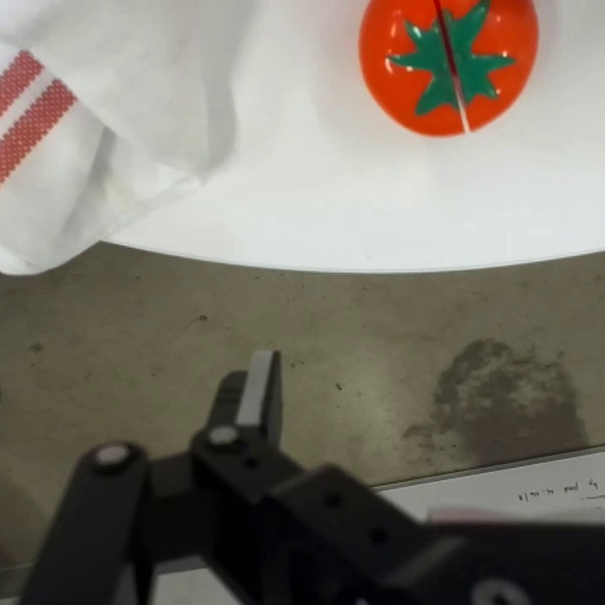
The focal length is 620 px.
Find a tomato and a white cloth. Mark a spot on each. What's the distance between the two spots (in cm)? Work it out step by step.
Tomato: pixel (449, 49), depth: about 19.4 cm
White cloth: pixel (26, 99), depth: about 21.5 cm
Gap in the image plane: about 14.4 cm
Depth gap = 21.5 - 19.4 = 2.1 cm
Straight-line distance = sqrt(gap in the image plane^2 + depth gap^2) = sqrt(14.4^2 + 2.1^2) = 14.6 cm
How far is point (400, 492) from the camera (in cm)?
148.9
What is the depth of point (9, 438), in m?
1.467
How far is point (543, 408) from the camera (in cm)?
140.2
